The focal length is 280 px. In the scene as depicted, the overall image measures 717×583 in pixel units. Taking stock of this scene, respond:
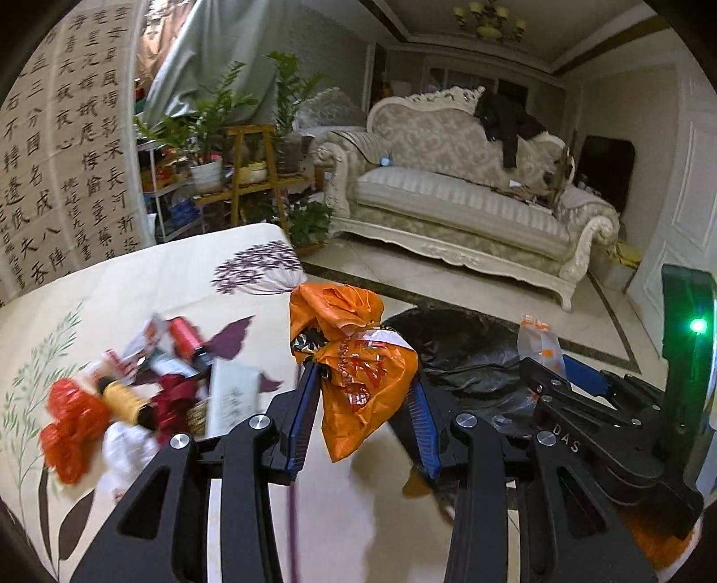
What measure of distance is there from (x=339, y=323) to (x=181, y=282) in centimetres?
26.5

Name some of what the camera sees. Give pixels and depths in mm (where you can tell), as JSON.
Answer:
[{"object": "white ornate sofa", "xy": [448, 189], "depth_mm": 1340}, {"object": "trash bag", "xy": [461, 345], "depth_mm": 414}, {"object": "crumpled orange plastic bag", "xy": [353, 354], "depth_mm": 112}, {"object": "wooden stand", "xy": [251, 165], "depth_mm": 1043}, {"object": "cream floral cloth", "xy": [134, 278], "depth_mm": 277}, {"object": "calligraphy screen", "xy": [58, 157]}]

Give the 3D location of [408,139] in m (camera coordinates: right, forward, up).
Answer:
(0.341, 1.752, 1.186)

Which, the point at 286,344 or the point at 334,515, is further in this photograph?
the point at 286,344

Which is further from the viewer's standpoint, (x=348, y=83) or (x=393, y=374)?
(x=348, y=83)

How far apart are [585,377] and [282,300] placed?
279mm

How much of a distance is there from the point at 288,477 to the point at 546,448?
75 mm

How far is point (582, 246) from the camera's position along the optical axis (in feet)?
3.754

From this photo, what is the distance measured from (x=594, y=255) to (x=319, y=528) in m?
2.743

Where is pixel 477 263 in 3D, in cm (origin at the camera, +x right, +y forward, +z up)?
(65.6, 145.8, 21.2)

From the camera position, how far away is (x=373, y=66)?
138.77 inches

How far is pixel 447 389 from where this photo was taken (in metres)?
0.348

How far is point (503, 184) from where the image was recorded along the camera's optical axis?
5.337 feet

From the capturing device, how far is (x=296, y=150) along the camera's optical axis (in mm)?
1162

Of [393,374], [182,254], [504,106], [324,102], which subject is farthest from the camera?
[324,102]

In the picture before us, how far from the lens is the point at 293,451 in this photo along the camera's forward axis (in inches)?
2.74

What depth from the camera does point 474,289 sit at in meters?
1.443

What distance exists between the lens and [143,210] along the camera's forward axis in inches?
30.25
